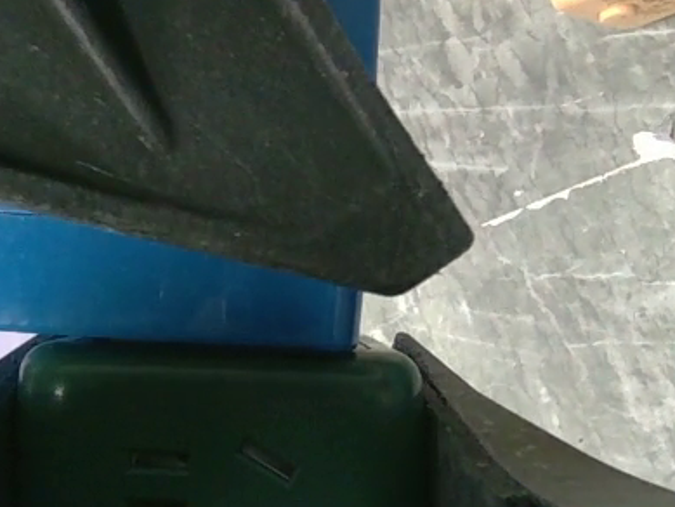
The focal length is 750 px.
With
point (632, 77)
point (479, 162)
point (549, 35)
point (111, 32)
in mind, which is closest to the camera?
point (111, 32)

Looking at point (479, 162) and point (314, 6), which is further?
point (479, 162)

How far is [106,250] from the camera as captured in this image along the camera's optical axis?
0.325ft

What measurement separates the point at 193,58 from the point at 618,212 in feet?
0.910

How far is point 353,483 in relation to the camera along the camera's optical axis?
0.326ft

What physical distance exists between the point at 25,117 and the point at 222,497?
2.11 inches

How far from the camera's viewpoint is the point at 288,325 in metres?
0.103

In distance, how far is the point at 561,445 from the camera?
0.093 meters

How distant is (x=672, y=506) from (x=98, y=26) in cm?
7.5

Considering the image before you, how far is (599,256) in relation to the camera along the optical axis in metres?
0.334

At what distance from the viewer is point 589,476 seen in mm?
82

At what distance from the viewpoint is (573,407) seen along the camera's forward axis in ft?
1.129

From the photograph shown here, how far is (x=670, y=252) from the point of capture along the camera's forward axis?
1.019 ft

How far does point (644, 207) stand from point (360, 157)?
262 millimetres

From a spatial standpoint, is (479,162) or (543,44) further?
(479,162)

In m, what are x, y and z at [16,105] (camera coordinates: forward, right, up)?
(0.081, -0.036, 0.017)

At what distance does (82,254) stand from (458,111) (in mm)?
316

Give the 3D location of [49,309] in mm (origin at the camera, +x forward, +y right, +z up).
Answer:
(98, -39, -8)

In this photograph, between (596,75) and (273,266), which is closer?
(273,266)

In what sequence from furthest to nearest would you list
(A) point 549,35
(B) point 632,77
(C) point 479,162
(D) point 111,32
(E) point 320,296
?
(C) point 479,162 > (A) point 549,35 > (B) point 632,77 > (E) point 320,296 > (D) point 111,32

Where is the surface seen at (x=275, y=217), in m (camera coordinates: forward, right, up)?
(0.085, -0.007, 0.004)

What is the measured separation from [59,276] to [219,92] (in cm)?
3.5

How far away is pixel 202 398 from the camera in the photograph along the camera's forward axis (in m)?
0.097
